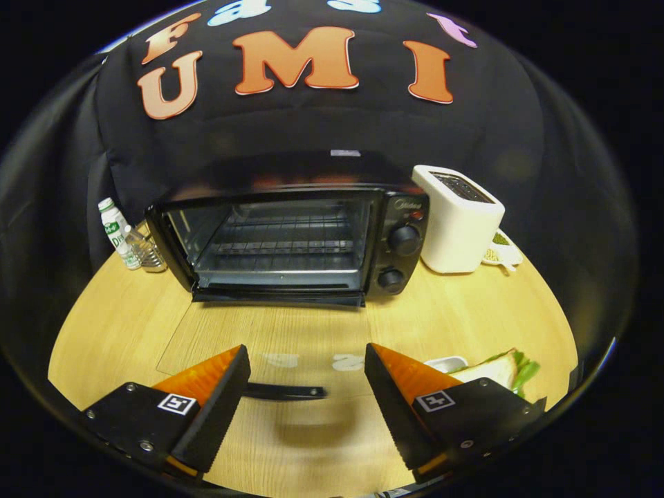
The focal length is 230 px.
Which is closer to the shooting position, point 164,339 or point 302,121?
point 164,339

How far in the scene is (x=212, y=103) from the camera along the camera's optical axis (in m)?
0.461

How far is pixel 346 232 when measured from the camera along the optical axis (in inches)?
15.79

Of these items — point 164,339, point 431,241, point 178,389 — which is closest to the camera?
point 178,389

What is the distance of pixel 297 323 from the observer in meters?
0.297

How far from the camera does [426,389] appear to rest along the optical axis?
0.080 m

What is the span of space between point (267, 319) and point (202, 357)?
0.116m

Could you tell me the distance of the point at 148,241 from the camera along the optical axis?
0.313 meters

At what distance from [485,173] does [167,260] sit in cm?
92.2

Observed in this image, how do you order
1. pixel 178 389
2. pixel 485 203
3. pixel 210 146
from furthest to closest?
1. pixel 210 146
2. pixel 485 203
3. pixel 178 389

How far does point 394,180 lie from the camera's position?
9.20 inches

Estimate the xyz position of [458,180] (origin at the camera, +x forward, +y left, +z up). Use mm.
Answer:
(382, -255, 157)

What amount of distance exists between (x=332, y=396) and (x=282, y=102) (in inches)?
28.45

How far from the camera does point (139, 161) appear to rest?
56.8 cm

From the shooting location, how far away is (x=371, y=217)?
237 mm

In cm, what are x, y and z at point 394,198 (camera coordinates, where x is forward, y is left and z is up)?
(21.3, -6.2, 5.6)

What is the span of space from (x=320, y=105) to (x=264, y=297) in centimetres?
56.7

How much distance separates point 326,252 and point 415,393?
29.8cm

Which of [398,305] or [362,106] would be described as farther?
[362,106]

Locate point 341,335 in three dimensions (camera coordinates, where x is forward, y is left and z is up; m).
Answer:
(0.282, -0.015, -0.132)

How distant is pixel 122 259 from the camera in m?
0.334

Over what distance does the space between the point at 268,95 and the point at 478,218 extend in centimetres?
60.3
